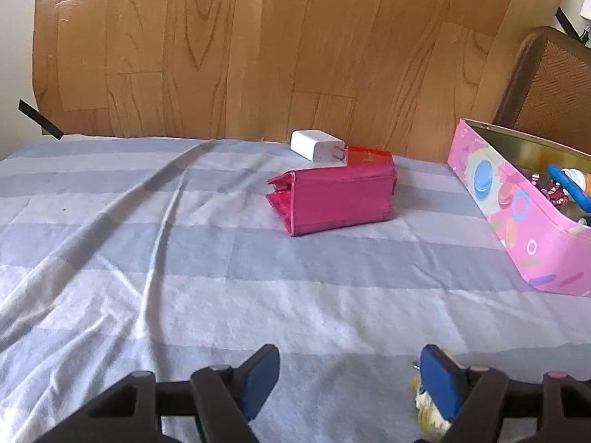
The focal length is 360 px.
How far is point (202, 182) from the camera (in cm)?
33.5
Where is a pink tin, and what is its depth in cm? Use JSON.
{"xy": [560, 255], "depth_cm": 25.7}
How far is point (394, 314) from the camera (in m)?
0.231
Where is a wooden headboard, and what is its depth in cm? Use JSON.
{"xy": [371, 52], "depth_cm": 40.7}
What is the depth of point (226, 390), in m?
0.085
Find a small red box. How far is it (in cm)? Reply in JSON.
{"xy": [312, 199], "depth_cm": 27.2}
